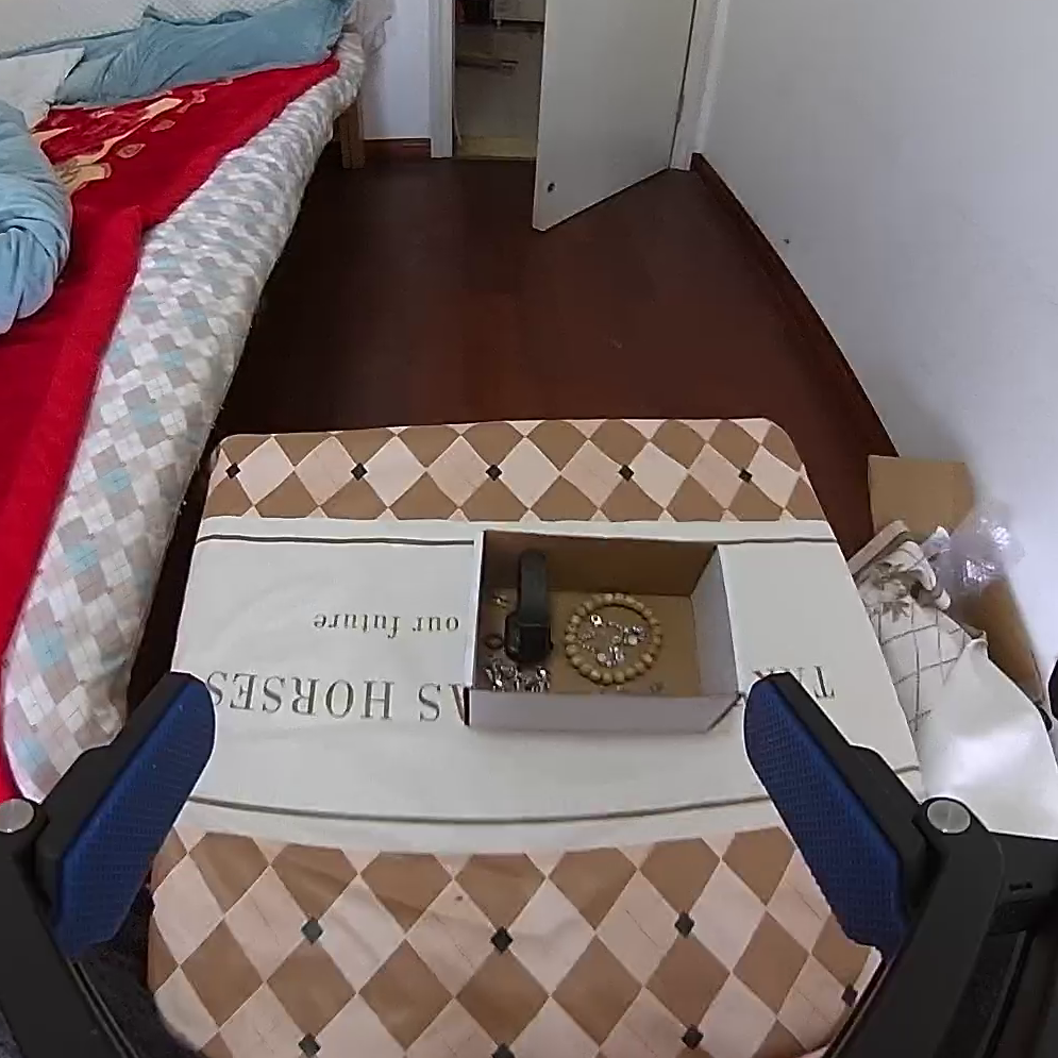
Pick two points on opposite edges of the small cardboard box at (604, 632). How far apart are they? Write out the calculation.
True span ≈ 13.9 cm
Edge pixels: (599, 733), (610, 537)
Span in the image = √((610 − 599)² + (733 − 537)²) = 196 px
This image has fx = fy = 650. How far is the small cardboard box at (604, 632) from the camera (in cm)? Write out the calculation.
Distance = focal length × true span / span in the image = 650 × 13.9 / 196 = 46.1 cm
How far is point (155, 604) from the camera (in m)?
0.581
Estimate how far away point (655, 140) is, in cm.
192.5
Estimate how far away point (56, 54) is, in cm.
141.7
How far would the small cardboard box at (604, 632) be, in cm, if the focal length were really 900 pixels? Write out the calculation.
Distance = focal length × true span / span in the image = 900 × 13.9 / 196 = 63.8 cm
